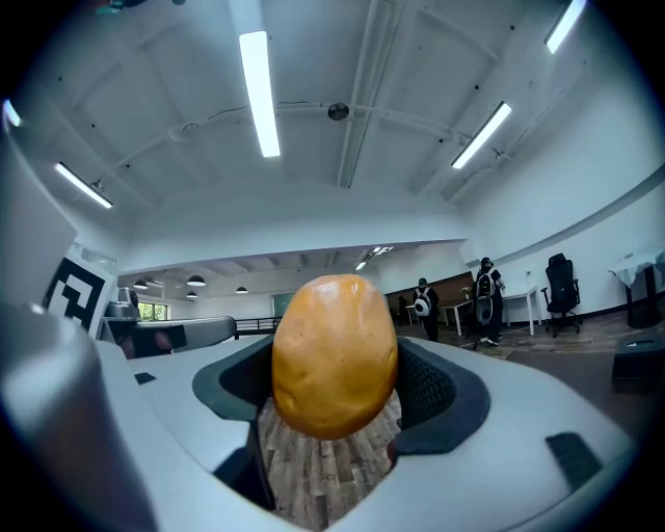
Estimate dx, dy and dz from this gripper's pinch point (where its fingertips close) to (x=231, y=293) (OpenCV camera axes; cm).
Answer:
(-450.0, 138.9, 610.1)

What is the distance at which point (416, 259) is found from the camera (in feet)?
18.522

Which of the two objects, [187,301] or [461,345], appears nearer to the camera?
[461,345]

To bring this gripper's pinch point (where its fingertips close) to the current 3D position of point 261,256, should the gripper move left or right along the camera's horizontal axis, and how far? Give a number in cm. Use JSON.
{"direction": "left", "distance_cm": 123.1}

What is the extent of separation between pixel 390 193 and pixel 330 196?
4.318ft

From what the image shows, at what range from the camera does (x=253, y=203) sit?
2742mm

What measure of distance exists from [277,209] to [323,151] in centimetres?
132.0

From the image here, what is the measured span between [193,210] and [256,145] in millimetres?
1893

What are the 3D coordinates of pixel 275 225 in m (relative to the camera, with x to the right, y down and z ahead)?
(-1.018, -0.621, 2.678)

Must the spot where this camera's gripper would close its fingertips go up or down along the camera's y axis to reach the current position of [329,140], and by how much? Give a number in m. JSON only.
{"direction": "up", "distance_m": 2.005}

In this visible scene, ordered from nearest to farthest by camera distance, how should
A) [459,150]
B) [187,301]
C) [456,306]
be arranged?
[459,150] < [456,306] < [187,301]

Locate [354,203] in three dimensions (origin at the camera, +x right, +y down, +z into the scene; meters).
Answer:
(0.424, -1.140, 2.994)

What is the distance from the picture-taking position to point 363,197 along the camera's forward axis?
3.053 metres

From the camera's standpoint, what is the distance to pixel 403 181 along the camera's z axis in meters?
3.220

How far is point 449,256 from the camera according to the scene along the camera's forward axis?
4050 millimetres

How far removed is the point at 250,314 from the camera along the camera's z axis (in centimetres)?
616.3

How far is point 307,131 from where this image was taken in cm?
198.8

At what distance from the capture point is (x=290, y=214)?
276.6 centimetres

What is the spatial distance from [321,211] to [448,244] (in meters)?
3.819

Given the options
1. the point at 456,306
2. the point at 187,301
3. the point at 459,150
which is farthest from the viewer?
the point at 187,301

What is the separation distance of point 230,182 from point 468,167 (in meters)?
5.031

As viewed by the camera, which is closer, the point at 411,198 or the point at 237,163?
the point at 237,163

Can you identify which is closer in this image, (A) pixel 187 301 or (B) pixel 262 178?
(B) pixel 262 178

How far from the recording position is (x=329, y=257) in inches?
248.89

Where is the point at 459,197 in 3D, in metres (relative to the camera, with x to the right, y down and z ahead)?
(3.218, -1.605, 3.236)

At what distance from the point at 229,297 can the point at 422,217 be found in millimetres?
7657

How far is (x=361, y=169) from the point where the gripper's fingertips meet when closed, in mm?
3149
